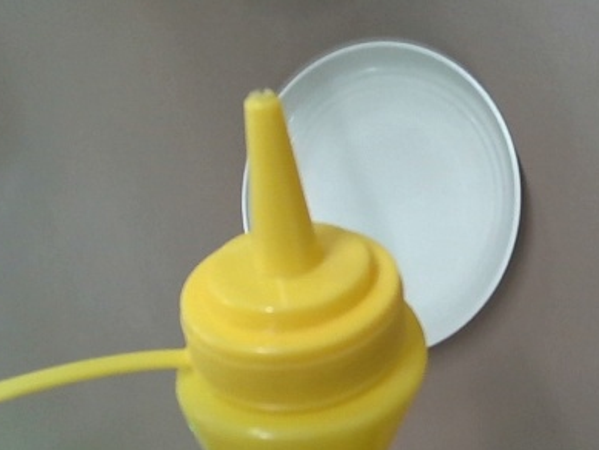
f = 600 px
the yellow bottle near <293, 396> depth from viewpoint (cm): 8.5
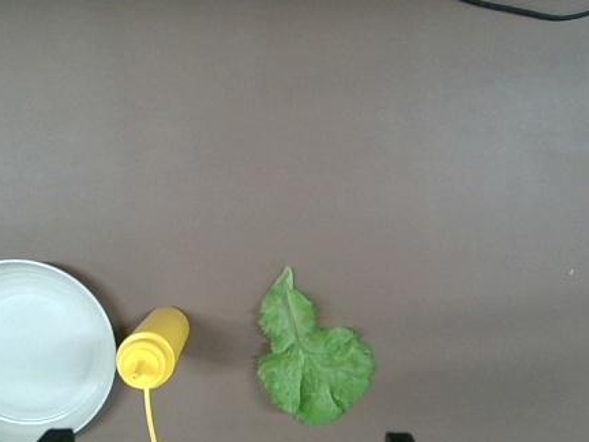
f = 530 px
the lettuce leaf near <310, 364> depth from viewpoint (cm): 55.8
